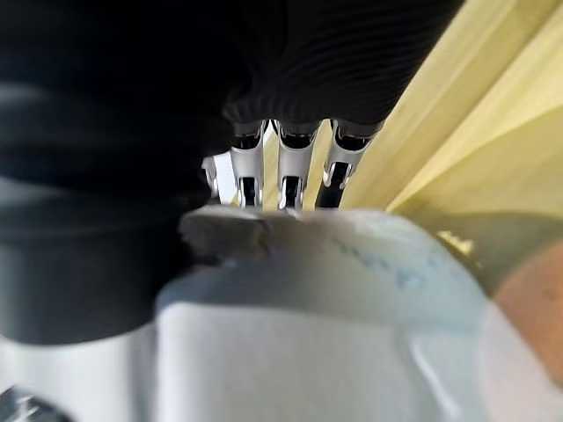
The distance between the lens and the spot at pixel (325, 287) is 0.070 m.
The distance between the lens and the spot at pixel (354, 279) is 0.075 m.
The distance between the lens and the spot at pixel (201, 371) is 0.050 m.
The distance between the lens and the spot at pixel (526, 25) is 0.102 m.
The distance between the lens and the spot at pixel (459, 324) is 0.063 m.
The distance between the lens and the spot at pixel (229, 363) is 0.052 m.
